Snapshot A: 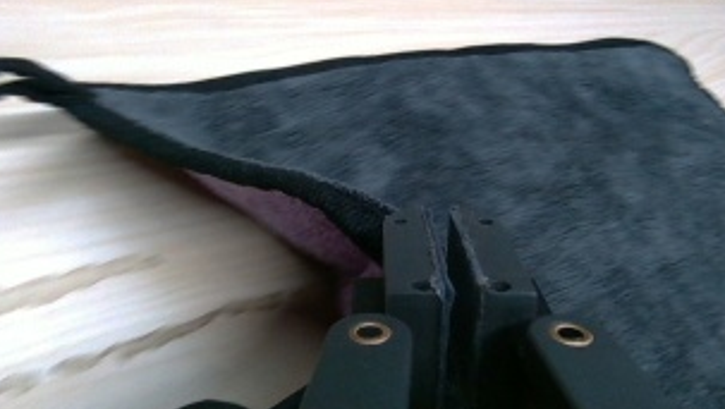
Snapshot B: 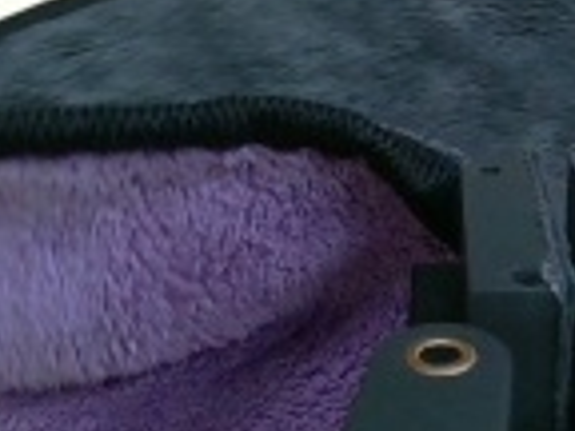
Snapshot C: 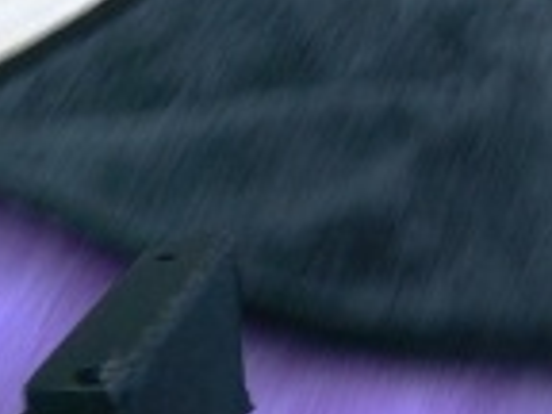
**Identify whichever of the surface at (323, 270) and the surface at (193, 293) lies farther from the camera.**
the surface at (323, 270)

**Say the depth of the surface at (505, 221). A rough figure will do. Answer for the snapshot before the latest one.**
around 4 inches

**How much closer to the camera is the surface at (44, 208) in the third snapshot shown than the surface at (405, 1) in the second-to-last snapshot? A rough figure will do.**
3 inches

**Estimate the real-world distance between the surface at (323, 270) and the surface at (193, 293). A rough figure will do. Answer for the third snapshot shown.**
around 4 inches

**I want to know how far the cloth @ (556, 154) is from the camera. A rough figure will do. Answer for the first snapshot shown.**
around 10 inches

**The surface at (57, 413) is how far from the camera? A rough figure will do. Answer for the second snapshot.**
around 6 inches

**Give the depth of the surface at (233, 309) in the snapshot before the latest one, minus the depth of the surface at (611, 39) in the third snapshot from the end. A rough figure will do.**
-7 inches

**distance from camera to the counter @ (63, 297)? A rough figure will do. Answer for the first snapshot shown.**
around 6 inches

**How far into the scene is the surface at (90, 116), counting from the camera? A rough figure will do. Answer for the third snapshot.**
around 8 inches

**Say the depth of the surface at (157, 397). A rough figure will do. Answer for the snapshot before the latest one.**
around 7 inches

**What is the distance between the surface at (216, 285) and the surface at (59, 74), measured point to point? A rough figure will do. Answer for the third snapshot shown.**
around 5 inches

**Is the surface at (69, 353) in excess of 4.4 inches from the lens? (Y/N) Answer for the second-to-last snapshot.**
Y

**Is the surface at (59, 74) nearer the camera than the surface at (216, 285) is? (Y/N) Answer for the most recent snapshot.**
N

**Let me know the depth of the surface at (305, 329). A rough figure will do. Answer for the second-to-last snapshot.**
around 7 inches

